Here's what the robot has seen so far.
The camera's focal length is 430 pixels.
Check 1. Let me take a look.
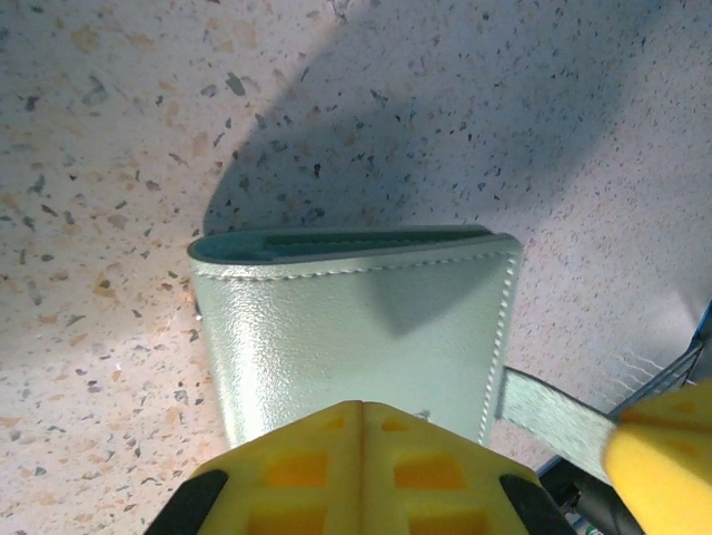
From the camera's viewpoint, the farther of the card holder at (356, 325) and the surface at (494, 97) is the surface at (494, 97).
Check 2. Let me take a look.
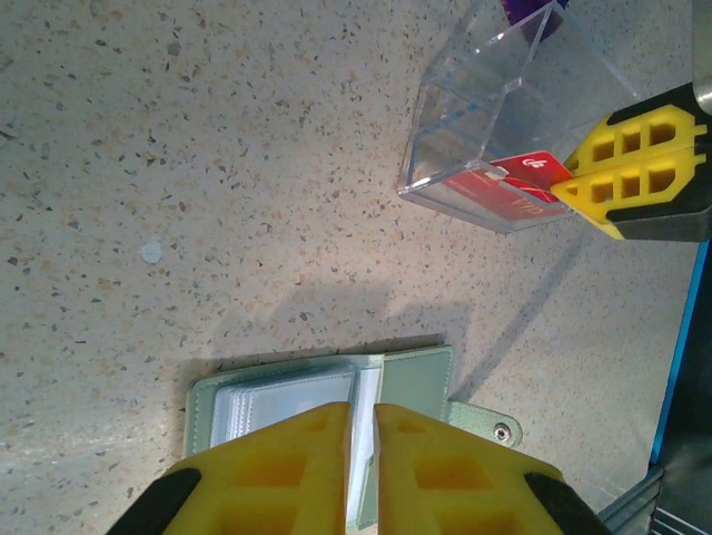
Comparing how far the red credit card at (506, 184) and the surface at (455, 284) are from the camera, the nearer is the red credit card at (506, 184).
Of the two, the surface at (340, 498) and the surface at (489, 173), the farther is the surface at (489, 173).
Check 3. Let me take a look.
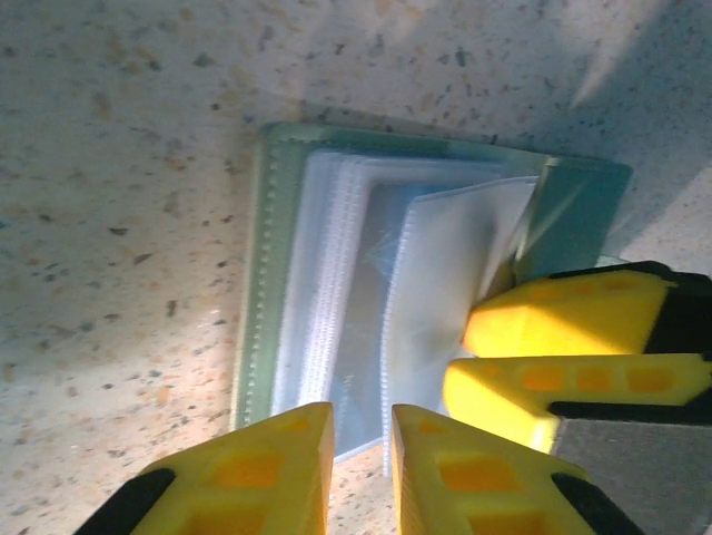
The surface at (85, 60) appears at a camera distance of 7.3 centimetres.
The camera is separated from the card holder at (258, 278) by 10.9 centimetres.
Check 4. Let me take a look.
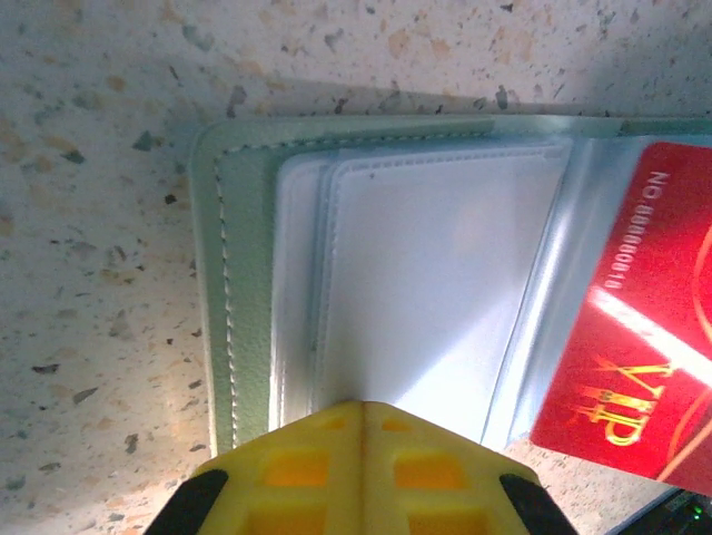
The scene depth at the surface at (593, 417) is 10.9 centimetres.
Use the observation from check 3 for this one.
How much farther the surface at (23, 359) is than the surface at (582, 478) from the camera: 2.6 centimetres.
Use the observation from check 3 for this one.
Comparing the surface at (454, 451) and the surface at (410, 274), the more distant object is the surface at (410, 274).
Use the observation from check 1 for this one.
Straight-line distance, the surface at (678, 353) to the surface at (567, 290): 39.0 centimetres.
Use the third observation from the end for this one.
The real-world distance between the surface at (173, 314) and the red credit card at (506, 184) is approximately 16.6 centimetres.
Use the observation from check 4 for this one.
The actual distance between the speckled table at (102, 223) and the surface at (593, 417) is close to 11.6 centimetres.
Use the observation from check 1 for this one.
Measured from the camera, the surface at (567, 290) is 24.1 centimetres away.
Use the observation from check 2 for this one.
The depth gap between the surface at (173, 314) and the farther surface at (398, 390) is 7.2 centimetres.
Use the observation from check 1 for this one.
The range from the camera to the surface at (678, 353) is 51.0 centimetres.
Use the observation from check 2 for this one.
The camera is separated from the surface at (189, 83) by 15.4 centimetres.
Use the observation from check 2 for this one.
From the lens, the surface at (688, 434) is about 59.8 centimetres away.
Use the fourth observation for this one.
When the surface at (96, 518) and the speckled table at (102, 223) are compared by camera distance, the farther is the surface at (96, 518).
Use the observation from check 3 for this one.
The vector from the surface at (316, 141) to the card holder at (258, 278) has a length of 3.7 centimetres.
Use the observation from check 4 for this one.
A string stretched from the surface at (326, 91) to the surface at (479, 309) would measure 6.0 centimetres.
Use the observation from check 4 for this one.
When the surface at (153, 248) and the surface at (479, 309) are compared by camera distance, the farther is the surface at (479, 309).
